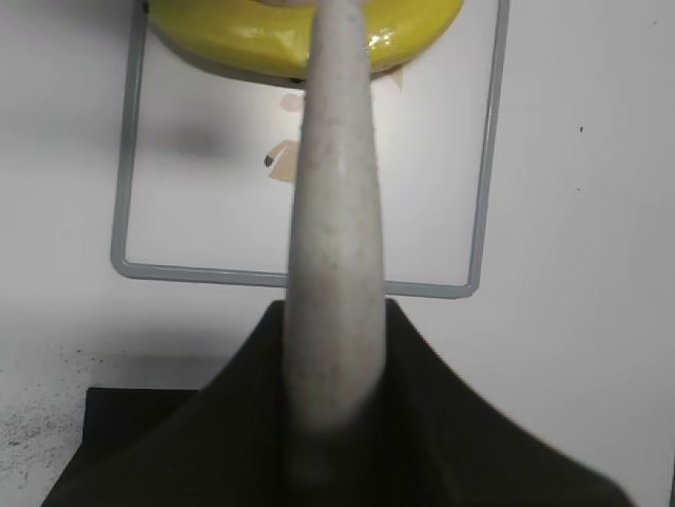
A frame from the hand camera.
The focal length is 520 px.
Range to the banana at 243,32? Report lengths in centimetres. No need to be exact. Somewhere near 27cm.
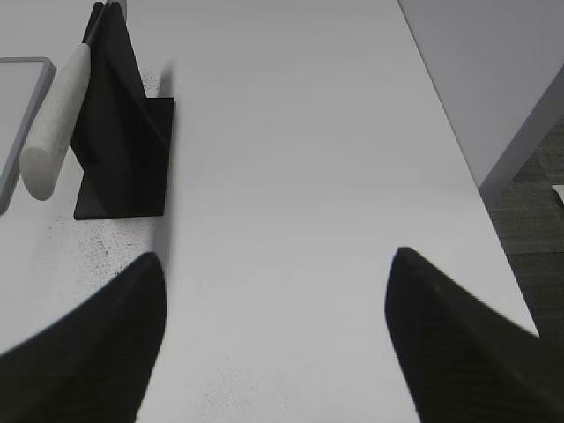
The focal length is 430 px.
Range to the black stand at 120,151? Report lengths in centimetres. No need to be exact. Somewhere near 37cm.
